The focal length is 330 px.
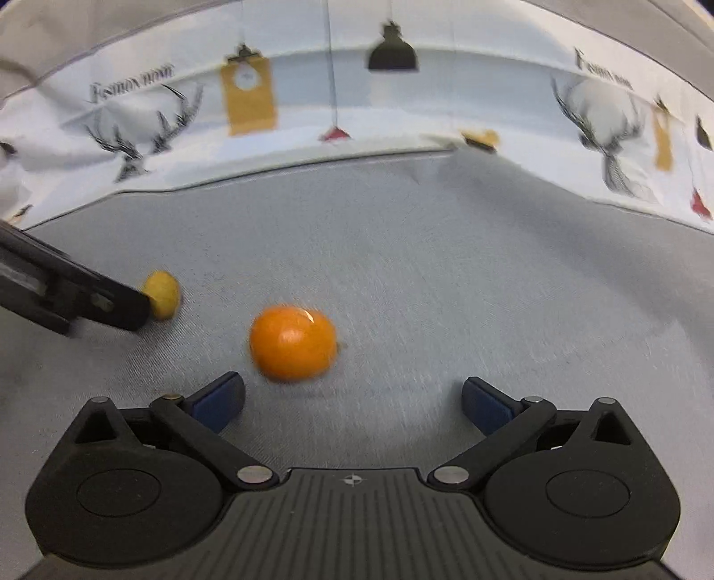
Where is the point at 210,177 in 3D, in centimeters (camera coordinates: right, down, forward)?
(-13.2, -11.2, 27.2)

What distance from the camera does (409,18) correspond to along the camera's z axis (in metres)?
0.261

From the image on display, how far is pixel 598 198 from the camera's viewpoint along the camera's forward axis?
28.5 cm

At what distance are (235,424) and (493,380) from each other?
0.375 ft

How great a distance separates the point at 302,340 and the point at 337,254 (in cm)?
7.8

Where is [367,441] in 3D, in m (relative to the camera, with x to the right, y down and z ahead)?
(0.005, 0.055, 0.122)

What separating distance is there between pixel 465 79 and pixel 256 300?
1.087ft

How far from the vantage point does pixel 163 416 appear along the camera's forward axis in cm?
7.5

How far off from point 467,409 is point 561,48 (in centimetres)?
42.4

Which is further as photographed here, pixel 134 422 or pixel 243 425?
pixel 243 425

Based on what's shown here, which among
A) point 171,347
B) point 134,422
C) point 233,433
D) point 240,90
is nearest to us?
point 134,422

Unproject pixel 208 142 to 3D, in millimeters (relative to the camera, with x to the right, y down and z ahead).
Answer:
(-171, -184, 334)

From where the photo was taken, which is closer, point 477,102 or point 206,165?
point 206,165

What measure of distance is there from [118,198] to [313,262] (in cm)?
24.2

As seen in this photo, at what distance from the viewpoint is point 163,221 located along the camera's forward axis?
0.760 feet

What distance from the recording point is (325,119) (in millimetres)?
331

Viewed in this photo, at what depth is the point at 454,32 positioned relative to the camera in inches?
10.50

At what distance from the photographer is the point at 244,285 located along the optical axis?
0.596ft

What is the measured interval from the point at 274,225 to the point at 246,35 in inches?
10.07

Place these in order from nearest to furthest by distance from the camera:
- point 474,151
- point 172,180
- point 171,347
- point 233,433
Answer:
point 233,433, point 171,347, point 474,151, point 172,180

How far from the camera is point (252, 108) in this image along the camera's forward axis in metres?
0.326

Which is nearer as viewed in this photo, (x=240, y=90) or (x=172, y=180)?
(x=172, y=180)

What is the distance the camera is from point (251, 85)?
30.9cm
